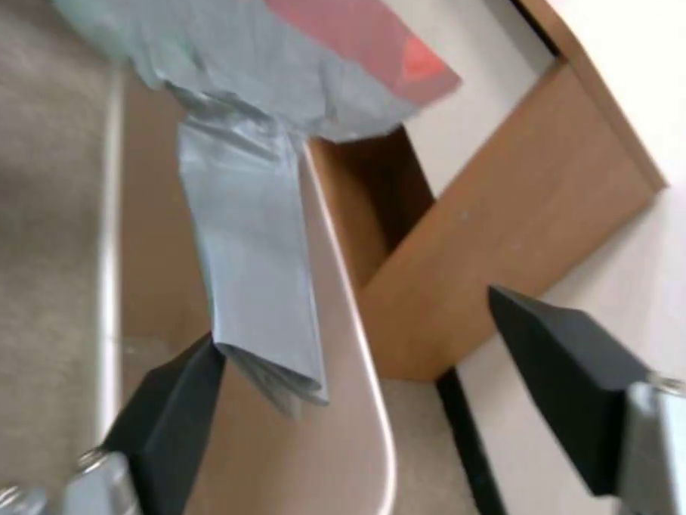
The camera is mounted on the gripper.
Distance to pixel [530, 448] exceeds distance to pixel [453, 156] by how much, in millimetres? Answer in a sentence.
The difference in camera distance, pixel [530, 448] minus pixel [453, 156], is 193mm.
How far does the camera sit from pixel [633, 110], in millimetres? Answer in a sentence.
Pixel [633, 110] lies at roughly 564mm from the camera.
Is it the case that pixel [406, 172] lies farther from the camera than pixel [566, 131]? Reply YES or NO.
YES
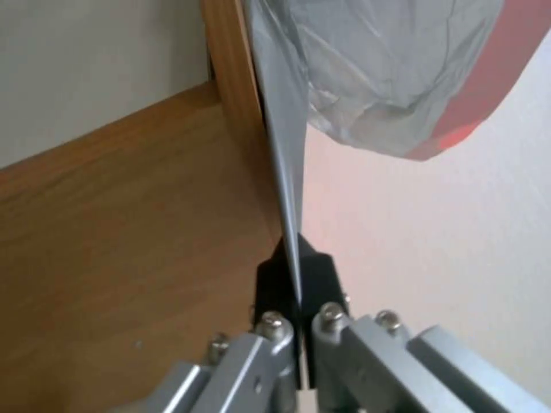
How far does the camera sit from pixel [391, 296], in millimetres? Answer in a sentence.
Pixel [391, 296] lies at roughly 376mm from the camera.
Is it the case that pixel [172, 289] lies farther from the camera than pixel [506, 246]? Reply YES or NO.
NO
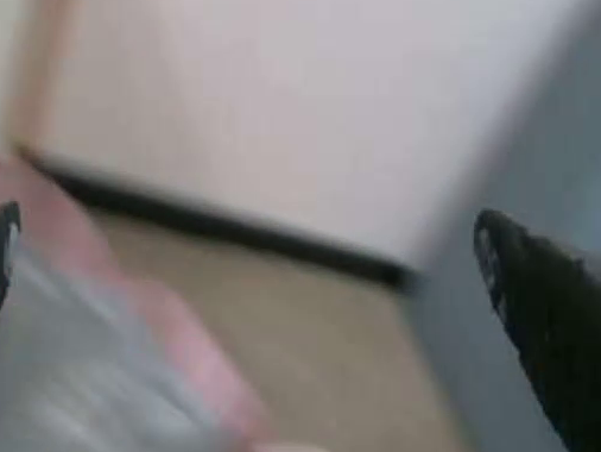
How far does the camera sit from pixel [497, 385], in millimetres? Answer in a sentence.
Pixel [497, 385] lies at roughly 1000mm from the camera.
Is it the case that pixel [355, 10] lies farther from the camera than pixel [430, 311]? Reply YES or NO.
NO
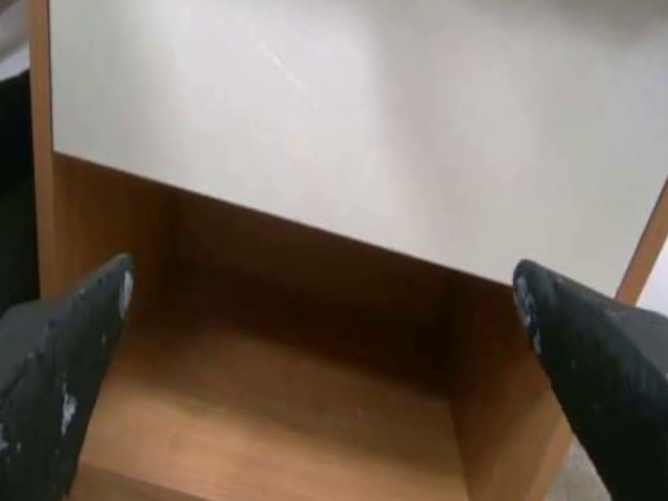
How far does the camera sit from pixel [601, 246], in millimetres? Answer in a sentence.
Pixel [601, 246] lies at roughly 291mm from the camera.
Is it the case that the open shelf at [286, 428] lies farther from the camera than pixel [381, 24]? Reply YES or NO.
YES
